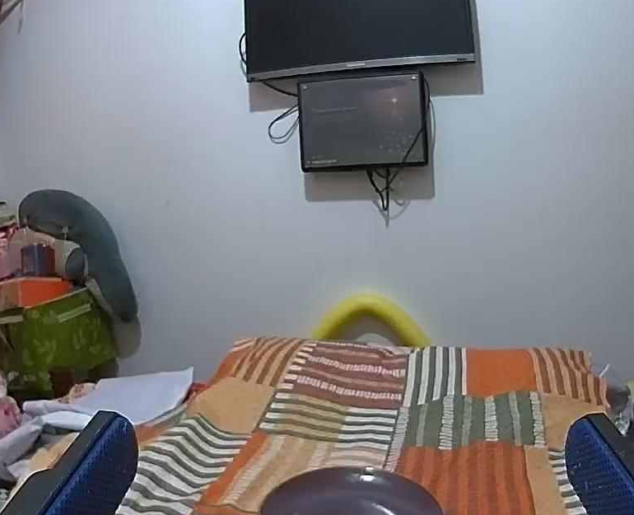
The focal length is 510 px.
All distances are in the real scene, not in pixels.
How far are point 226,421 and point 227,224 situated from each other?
109.2cm

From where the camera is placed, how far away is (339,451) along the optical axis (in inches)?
26.32

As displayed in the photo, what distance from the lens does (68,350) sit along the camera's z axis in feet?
5.36

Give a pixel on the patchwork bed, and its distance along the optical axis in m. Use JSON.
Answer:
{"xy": [497, 391], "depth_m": 0.732}

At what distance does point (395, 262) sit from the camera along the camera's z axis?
5.316 ft

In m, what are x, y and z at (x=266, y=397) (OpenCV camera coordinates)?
(-0.083, 0.223, 0.793)

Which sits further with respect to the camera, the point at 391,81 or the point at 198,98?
the point at 198,98

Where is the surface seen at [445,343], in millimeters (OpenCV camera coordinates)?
(421, 280, 1617)

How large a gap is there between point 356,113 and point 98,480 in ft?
4.90

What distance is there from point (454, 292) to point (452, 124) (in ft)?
1.75

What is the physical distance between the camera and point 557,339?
4.978 ft

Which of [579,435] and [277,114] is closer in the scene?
[579,435]

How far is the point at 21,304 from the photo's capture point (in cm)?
149.3

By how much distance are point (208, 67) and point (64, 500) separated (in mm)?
1790

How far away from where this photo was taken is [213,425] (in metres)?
0.72

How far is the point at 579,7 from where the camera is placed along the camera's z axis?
1332mm

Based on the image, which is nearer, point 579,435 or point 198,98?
point 579,435

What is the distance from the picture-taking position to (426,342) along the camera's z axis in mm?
1620
